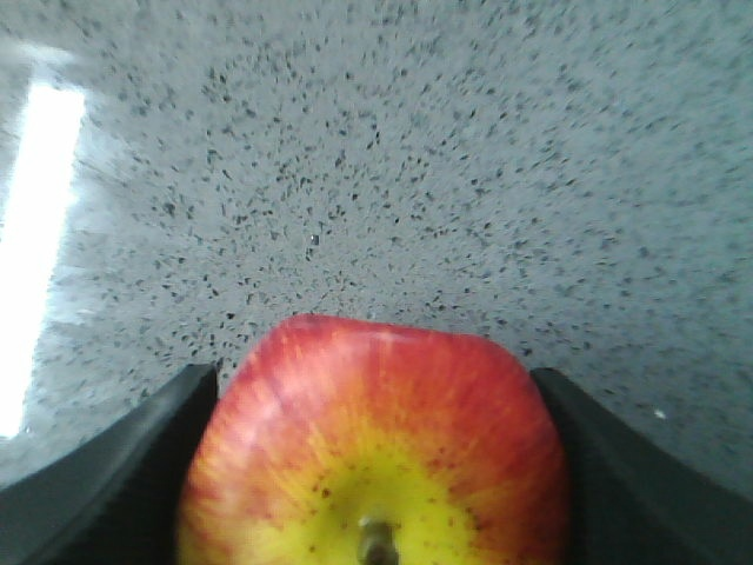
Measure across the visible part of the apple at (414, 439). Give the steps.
Physical size ≈ 5.7 cm
Edges: (202, 439), (559, 439)
Size in pixels = 559 - 202 = 357 px
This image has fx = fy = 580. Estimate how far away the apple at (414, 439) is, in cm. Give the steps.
Depth = focal length · physical size / size in pixels = 580 · 5.7 / 357 = 9.3 cm
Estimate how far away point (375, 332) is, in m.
0.095
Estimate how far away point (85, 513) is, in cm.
6.9
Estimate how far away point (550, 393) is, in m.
0.101
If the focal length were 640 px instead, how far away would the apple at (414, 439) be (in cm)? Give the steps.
Depth = focal length · physical size / size in pixels = 640 · 5.7 / 357 = 10.2 cm
